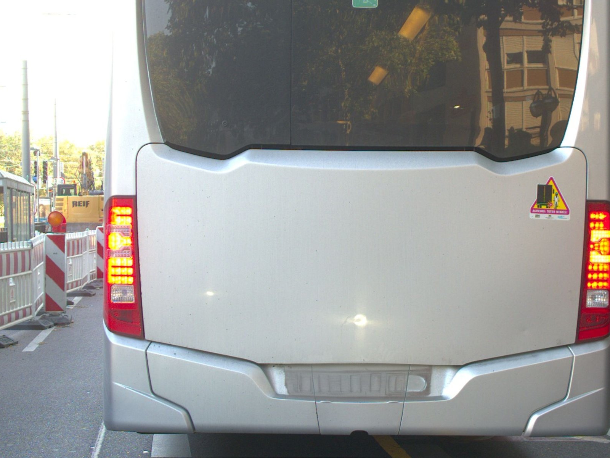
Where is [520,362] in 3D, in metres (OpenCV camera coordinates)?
(1.02, 0.63, 6.23)

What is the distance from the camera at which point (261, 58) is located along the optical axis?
622 centimetres

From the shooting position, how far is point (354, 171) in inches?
243

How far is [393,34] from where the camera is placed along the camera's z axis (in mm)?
6216

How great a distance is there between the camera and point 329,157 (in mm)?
6302

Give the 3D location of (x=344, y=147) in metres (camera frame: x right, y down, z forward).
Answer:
(0.19, -0.38, 6.20)

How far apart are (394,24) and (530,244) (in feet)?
4.00

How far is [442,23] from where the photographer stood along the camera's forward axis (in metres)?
6.19

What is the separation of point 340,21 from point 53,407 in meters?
4.90

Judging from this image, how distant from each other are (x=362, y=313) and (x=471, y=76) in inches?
48.4

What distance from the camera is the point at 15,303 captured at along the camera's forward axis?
14978 millimetres

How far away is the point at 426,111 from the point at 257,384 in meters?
1.52

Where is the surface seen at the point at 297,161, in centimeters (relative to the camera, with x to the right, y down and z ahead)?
(-4, -32, 621)

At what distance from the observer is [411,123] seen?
6.17 m

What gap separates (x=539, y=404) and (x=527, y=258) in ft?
2.29

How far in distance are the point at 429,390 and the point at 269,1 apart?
78.1 inches

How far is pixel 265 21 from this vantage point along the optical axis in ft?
20.3

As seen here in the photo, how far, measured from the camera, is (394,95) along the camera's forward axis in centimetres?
621
